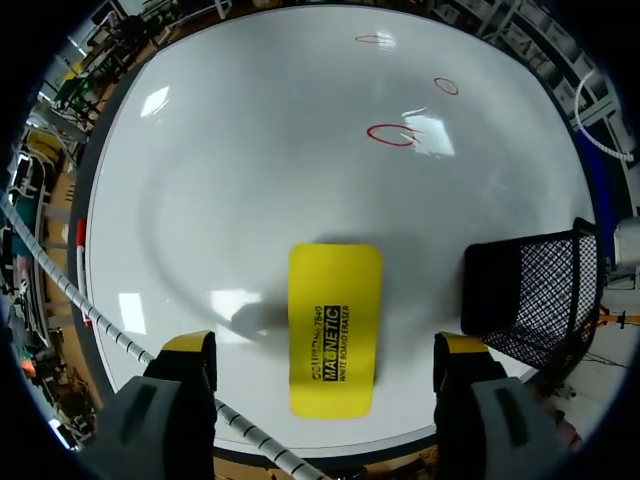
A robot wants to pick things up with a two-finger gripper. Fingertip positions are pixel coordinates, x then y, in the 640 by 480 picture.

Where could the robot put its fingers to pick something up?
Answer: [[277, 330], [385, 332]]

